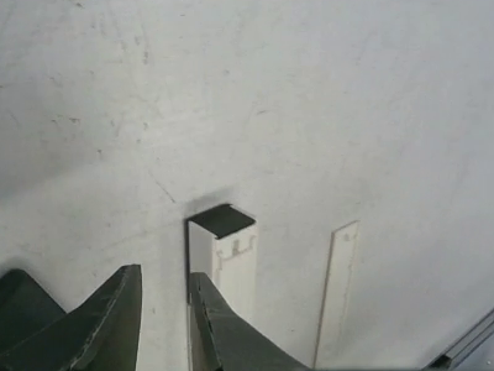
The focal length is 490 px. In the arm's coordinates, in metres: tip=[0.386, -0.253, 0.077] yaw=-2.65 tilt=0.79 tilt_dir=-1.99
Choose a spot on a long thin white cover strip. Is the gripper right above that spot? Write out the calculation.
Long thin white cover strip: at (337, 293)
Spot straight below the gripper: (71, 215)
Gap right in the image ≈ 0.201 m
Gap up in the image ≈ -0.117 m
Image right, in the arm's axes = (cos(yaw), sin(yaw)) = (cos(-2.65), sin(-2.65)) = (-0.882, -0.472)
Image up, in the arm's axes = (-sin(yaw), cos(yaw)) = (0.472, -0.882)
Move = gap right · image right + gap up · image up = 0.201 · (-0.882, -0.472) + (-0.117) · (0.472, -0.882) = (-0.233, 0.008) m
Goal = tip + move = (0.386, -0.253) + (-0.233, 0.008) = (0.153, -0.245) m
Length of the move = √((-0.233)² + 0.008²) = 0.233 m
Lined up (within 0.02 m)? 0.233 ≥ 0.02, so no
